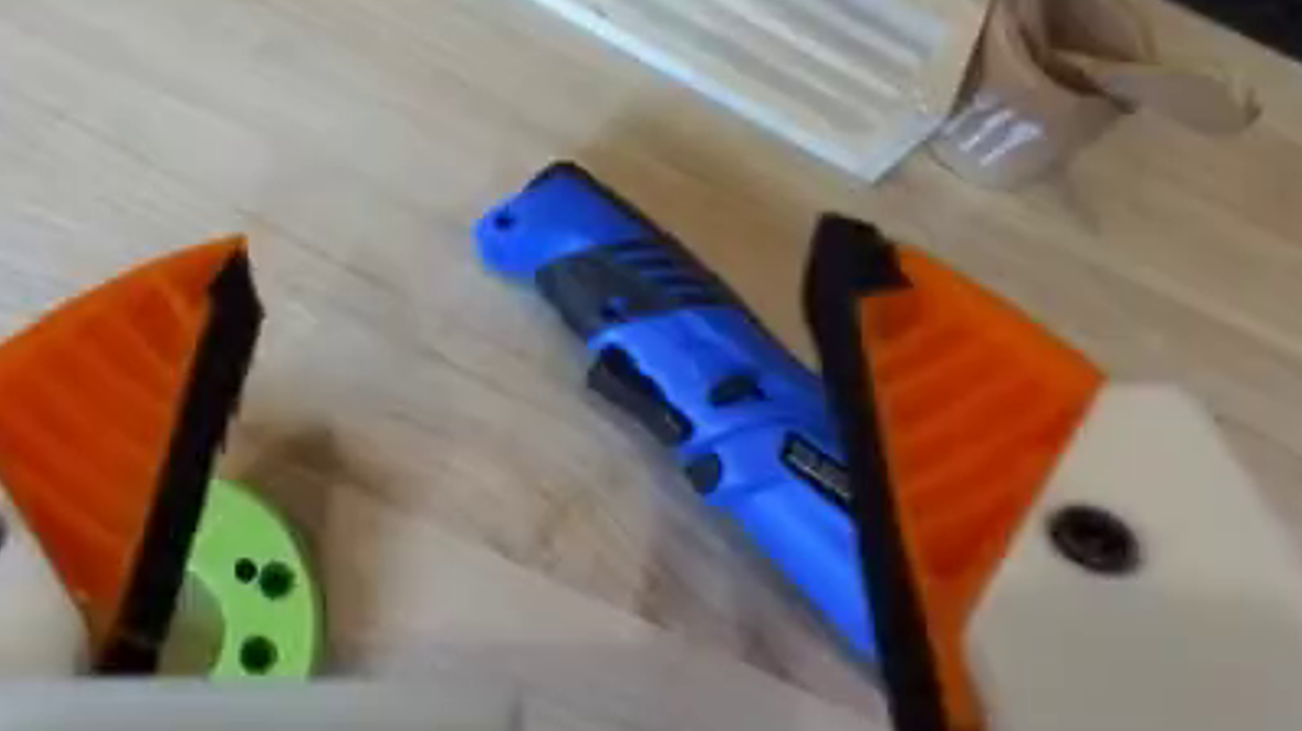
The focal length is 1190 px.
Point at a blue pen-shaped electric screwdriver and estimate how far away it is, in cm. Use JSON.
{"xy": [696, 370], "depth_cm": 35.3}
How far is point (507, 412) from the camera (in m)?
0.376
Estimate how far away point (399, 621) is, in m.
0.344
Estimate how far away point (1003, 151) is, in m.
0.429
